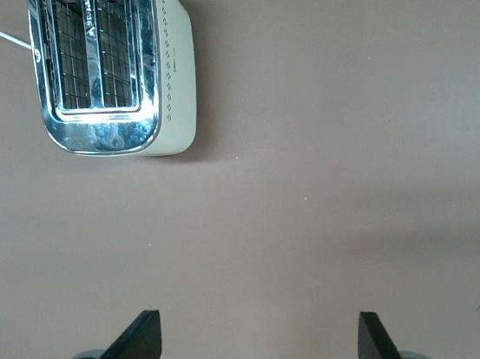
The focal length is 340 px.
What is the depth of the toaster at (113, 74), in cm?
44.5
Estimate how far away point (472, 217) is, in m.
0.585
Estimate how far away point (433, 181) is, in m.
0.579
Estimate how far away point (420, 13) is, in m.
0.543
